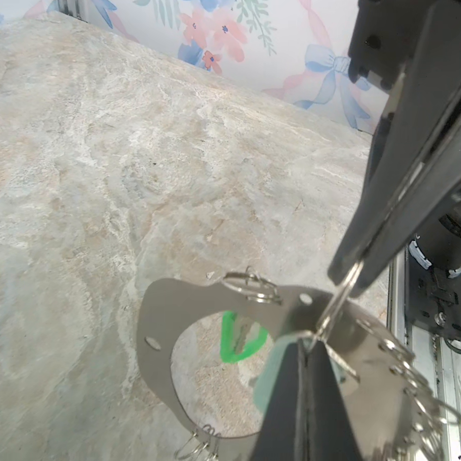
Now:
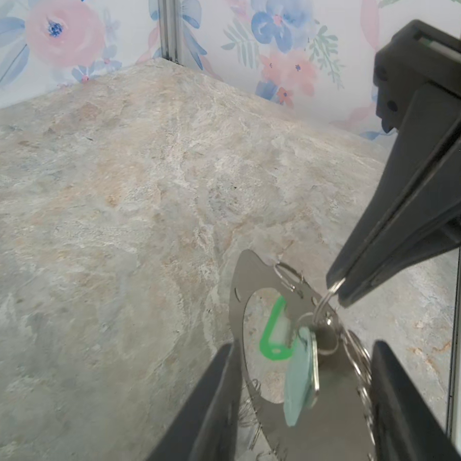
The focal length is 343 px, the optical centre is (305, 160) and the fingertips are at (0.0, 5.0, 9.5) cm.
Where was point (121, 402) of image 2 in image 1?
[10, 434]
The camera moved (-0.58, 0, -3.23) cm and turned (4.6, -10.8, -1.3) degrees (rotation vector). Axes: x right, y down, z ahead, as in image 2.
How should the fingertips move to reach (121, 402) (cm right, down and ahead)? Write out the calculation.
In image 1: (10, 434)
Lens distortion: small
Corrected for the turn = (10, 434) rotated by (-4.6, 10.8, 1.3) degrees = (88, 435)
Parallax in x = 88 - 121 = -33 px
Pixels from centre = 88 - 305 = -217 px
Depth = (focal length * move right - pixels from centre * move ahead) / parallax = (343 * (-0.58) - (-217) * (-3.23)) / (-33) = (-198.94 - 700.91) / (-33) = -899.85 / (-33) = 27.3 cm
Right of the camera: about -14.7 cm
Down from the camera: about 18.1 cm
Offset = (right, down, depth) - fingertips = (-14.7, 18.1, 27.3) - (0.0, 5.0, 9.5) = (-14.7, 13.1, 17.8) cm
If I closed now, would that point be between the fingertips? no
